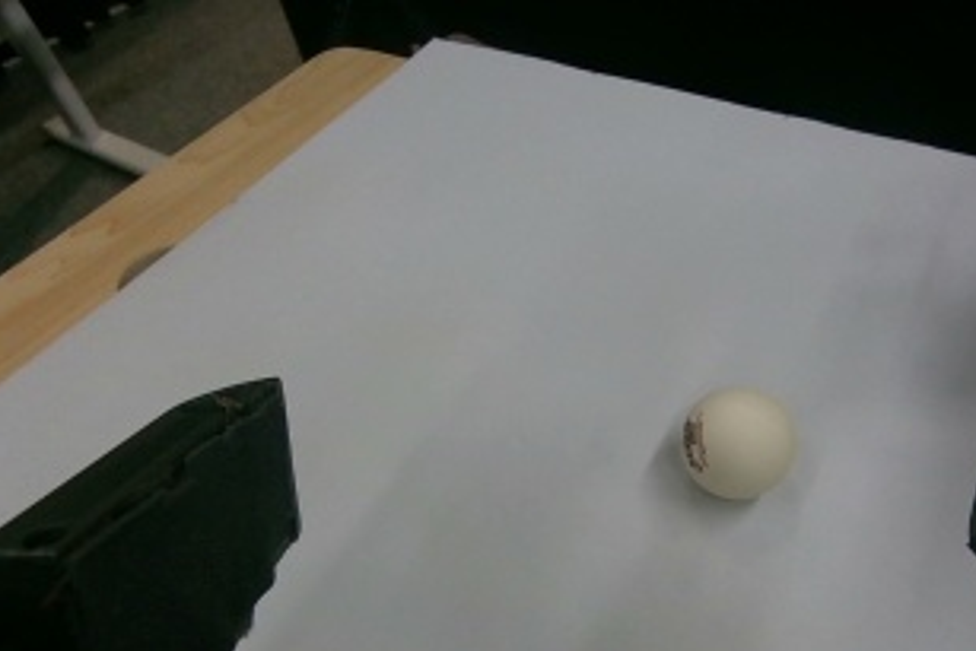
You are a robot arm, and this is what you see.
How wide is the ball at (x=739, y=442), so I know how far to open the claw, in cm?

3.9cm.

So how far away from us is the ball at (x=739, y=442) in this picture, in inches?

9.0in.

